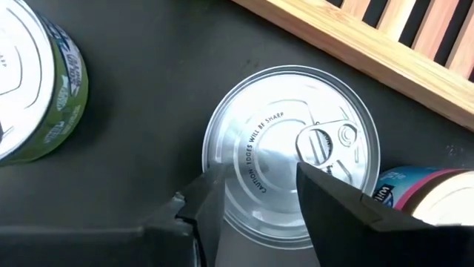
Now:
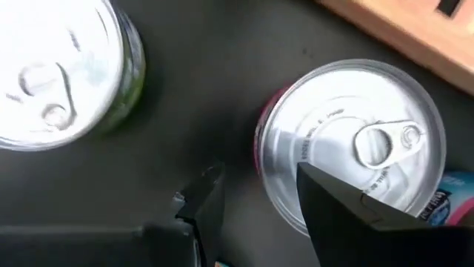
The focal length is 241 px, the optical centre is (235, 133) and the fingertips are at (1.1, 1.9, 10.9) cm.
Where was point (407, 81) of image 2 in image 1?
[336, 83]
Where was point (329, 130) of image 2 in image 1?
[271, 134]
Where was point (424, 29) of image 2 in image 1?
[351, 36]
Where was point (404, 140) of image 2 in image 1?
[343, 139]
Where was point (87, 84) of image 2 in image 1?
[17, 102]
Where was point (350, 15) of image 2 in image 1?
[287, 27]
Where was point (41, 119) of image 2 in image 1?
out of view
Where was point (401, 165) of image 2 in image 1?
[342, 163]
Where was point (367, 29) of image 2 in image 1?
[304, 38]
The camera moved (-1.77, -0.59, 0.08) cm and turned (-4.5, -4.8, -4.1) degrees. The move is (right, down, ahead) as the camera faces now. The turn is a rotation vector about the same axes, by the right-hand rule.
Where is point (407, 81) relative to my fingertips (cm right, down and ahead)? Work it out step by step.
Same point in image 1: (336, 83)
Lens distortion: small
With the camera's turn undone = (336, 83) rotated by (4.5, 4.8, 4.1) degrees = (367, 69)
Parallax in x = 367 − 407 = -40 px
Pixels from centre = 367 − 235 = 132 px
Depth = (focal length × move right − pixels from centre × move ahead) ÷ parallax = (241 × (-1.77) − 132 × 0.08) ÷ (-40) = (-426.57 − 10.56) ÷ (-40) = -437.13 ÷ (-40) = 10.9 cm
Right of the camera = (x − centre x) × depth ÷ focal length = (407 − 235) × 10.9 ÷ 241 = 7.8 cm
Down from the camera = (y − centre y) × depth ÷ focal length = (81 − 133) × 10.9 ÷ 241 = -2.4 cm
From the fingertips = (right, down, depth) − fingertips = (7.8, -2.4, 10.9) − (1.1, 1.9, 10.9) = (6.7, -4.3, 0.0) cm
Would the fingertips close on that exact spot? no
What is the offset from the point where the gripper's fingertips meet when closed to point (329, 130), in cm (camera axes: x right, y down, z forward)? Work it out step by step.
Same point in image 1: (271, 134)
Lens distortion: small
With the camera's turn undone = (271, 134) rotated by (4.5, 4.8, 4.1) degrees = (293, 118)
Parallax in x = 293 − 329 = -36 px
Pixels from centre = 293 − 235 = 58 px
Depth = (focal length × move right − pixels from centre × move ahead) ÷ parallax = (241 × (-1.77) − 58 × 0.08) ÷ (-36) = (-426.57 − 4.64) ÷ (-36) = -431.21 ÷ (-36) = 12.0 cm
Right of the camera = (x − centre x) × depth ÷ focal length = (329 − 235) × 12.0 ÷ 241 = 4.7 cm
Down from the camera = (y − centre y) × depth ÷ focal length = (130 − 133) × 12.0 ÷ 241 = -0.1 cm
From the fingertips = (right, down, depth) − fingertips = (4.7, -0.1, 12.0) − (1.1, 1.9, 10.9) = (3.6, -2.0, 1.1) cm
Would the fingertips close on that exact spot? no
